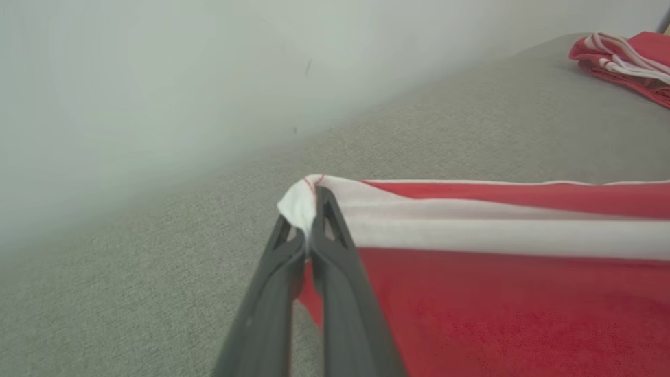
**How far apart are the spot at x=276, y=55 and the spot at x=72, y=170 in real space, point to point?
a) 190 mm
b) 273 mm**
b

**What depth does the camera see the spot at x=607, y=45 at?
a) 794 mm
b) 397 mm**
b

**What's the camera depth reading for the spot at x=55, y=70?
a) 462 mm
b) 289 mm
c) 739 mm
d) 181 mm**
b

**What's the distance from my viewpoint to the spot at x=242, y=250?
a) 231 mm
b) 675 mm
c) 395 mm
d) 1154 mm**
a

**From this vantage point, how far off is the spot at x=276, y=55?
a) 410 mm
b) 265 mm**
a

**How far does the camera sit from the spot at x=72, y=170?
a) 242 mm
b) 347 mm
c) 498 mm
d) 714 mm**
b

